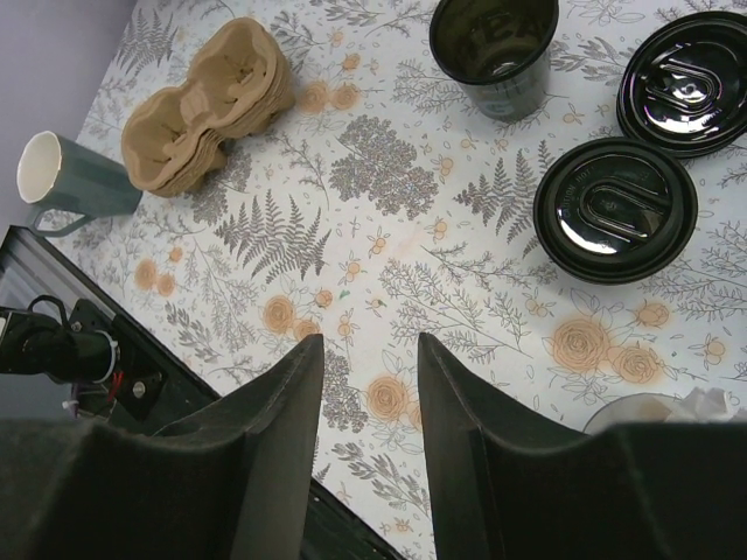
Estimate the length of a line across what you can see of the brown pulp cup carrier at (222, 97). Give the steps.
Real span ≈ 21.6 cm
Edge pixels: (133, 183), (277, 46)
Span in pixels = √((277 - 133)² + (183 - 46)²) = 199 px
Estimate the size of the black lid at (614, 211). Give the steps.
Real span ≈ 8.8 cm
Edge pixels: (546, 173), (681, 249)
Span in pixels = √((681 - 546)² + (249 - 173)²) = 155 px
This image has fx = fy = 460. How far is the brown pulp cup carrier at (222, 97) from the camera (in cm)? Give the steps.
Depth = focal length · real span / span in pixels = 460 · 21.6 / 199 = 49.9 cm
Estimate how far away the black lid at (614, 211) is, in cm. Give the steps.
Depth = focal length · real span / span in pixels = 460 · 8.8 / 155 = 26.1 cm
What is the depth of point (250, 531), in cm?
6.6
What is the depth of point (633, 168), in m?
0.262
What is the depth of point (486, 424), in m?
0.076
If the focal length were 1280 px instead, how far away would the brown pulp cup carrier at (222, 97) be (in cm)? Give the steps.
Depth = focal length · real span / span in pixels = 1280 · 21.6 / 199 = 138.9 cm
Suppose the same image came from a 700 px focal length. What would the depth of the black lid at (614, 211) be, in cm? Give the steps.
Depth = focal length · real span / span in pixels = 700 · 8.8 / 155 = 39.7 cm
